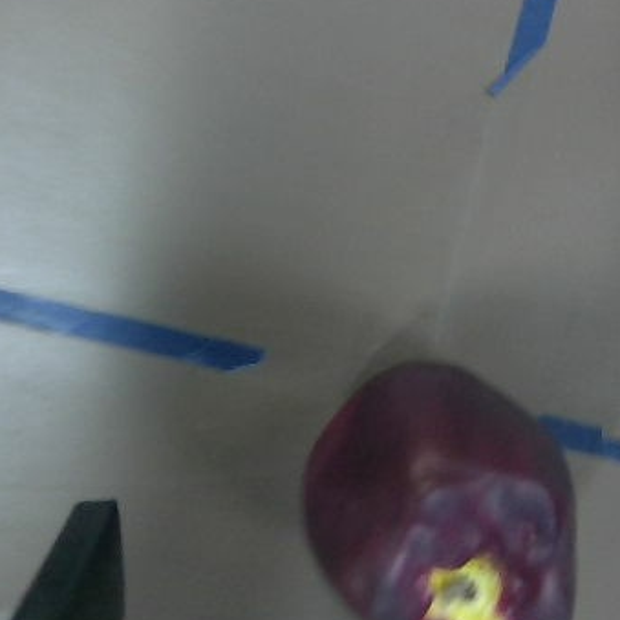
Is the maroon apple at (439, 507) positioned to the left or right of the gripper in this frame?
right
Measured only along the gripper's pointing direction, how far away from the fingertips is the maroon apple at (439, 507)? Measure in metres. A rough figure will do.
0.04 metres
